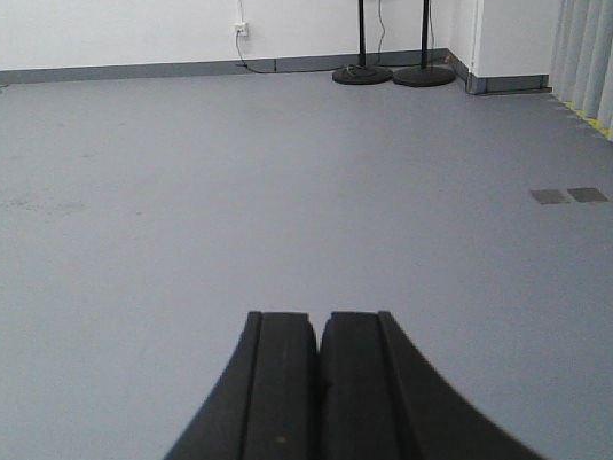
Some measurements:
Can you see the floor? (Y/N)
Y

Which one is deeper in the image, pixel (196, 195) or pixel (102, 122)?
Pixel (102, 122)

